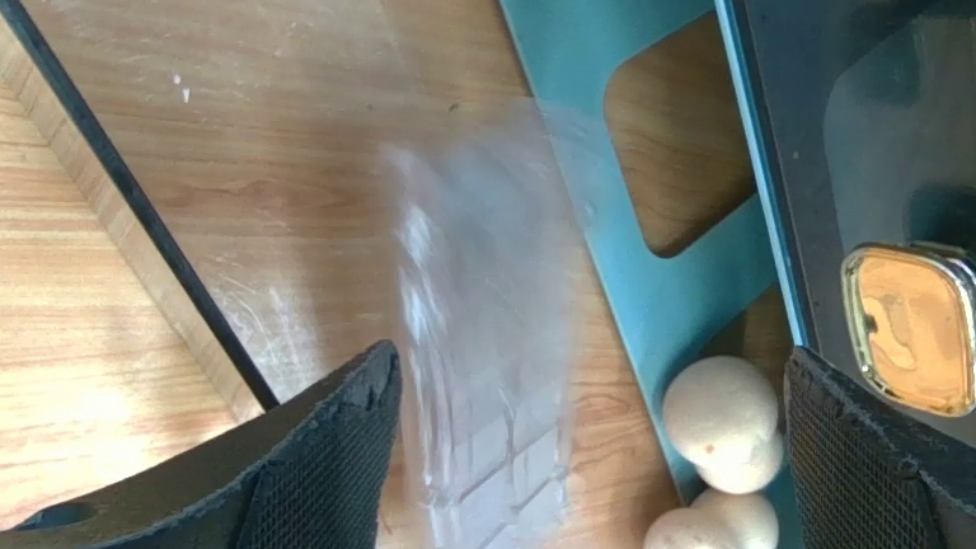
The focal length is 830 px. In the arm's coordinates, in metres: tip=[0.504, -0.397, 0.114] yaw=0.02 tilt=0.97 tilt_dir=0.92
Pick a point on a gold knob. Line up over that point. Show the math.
Gold knob: pixel (913, 331)
Where the gripper would land: (355, 284)
Gap right in the image ≈ 0.055 m
Gap up in the image ≈ 0.003 m
Image right, in the arm's axes = (cos(yaw), sin(yaw)) = (cos(0.02), sin(0.02)) = (1.000, 0.020)
Image up, in the arm's axes = (-sin(yaw), cos(yaw)) = (-0.020, 1.000)
Move = gap right × image right + gap up × image up = 0.055 × (1.000, 0.020) + 0.003 × (-0.020, 1.000) = (0.055, 0.004) m
New position = tip + move = (0.504, -0.397) + (0.055, 0.004) = (0.559, -0.393) m
Length of the move = √(0.055² + 0.004²) = 0.055 m
Lined up already (within 0.02 m)? 0.055 ≥ 0.02, so no
